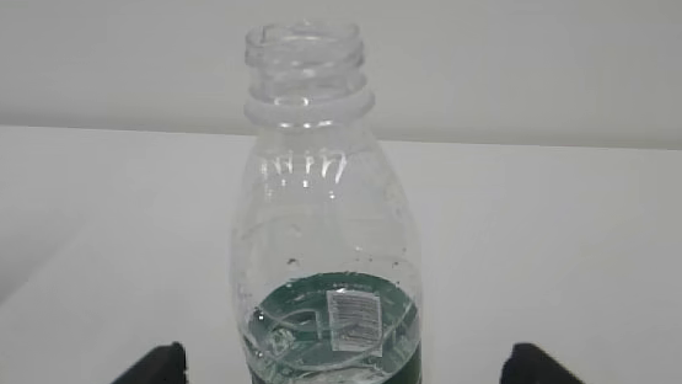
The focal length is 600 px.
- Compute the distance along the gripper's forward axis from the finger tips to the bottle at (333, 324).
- Around 52mm.
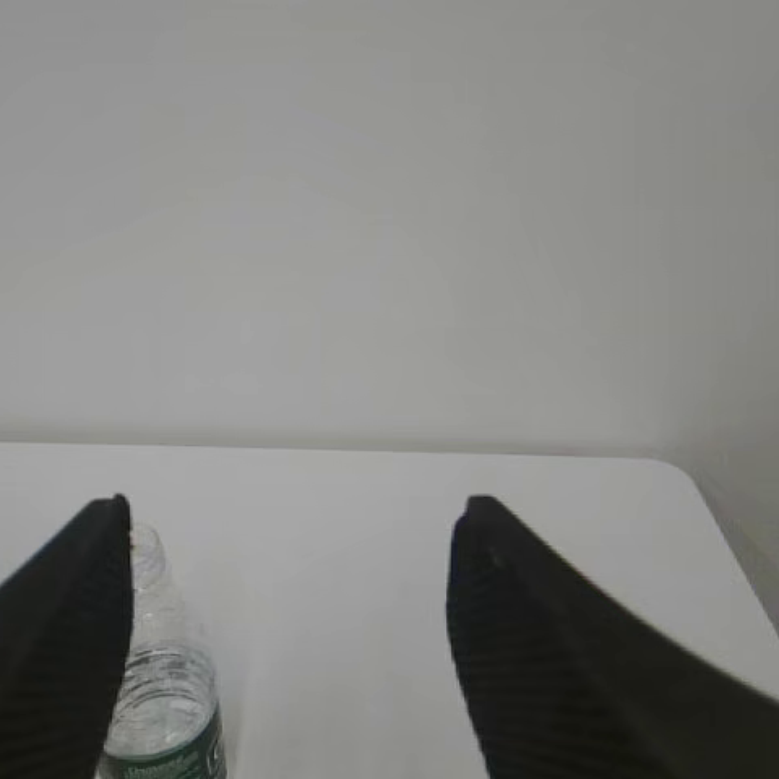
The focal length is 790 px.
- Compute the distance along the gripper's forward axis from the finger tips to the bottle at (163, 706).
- Around 153mm.
